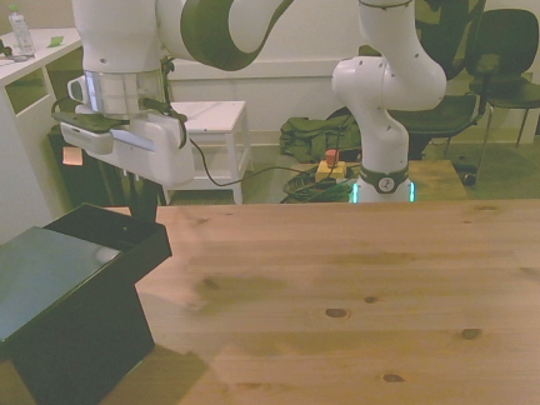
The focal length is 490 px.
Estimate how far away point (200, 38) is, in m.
0.527
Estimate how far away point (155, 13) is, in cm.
55.4
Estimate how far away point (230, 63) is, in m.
0.554
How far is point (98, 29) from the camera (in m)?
0.516
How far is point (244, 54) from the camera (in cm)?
54.9
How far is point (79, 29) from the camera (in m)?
0.527
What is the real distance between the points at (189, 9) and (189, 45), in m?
0.039
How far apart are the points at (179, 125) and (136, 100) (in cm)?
6.3
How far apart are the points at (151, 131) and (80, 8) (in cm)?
14.2
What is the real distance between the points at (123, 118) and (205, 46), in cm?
13.1
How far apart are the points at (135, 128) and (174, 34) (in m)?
0.116
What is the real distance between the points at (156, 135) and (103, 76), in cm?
8.5
